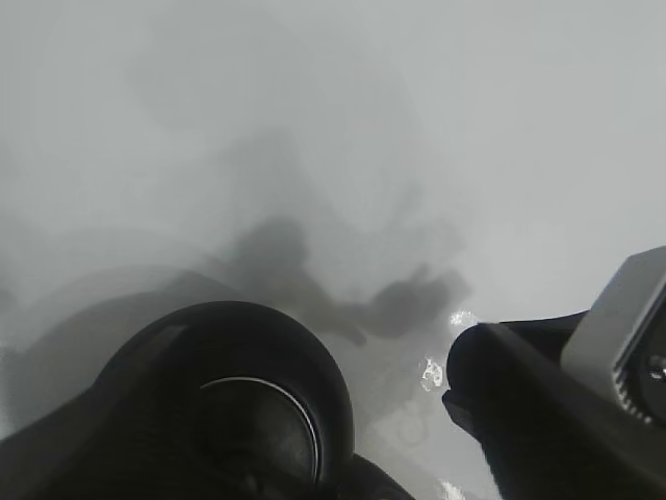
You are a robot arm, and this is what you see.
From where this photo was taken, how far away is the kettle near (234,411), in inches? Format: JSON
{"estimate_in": 9.4}
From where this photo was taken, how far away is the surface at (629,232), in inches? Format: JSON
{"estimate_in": 17.2}
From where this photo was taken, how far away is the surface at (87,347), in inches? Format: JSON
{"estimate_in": 12.3}
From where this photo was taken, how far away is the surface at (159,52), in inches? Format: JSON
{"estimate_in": 13.4}
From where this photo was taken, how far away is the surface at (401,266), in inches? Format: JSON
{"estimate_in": 14.8}
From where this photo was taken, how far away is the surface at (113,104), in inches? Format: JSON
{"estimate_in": 13.0}
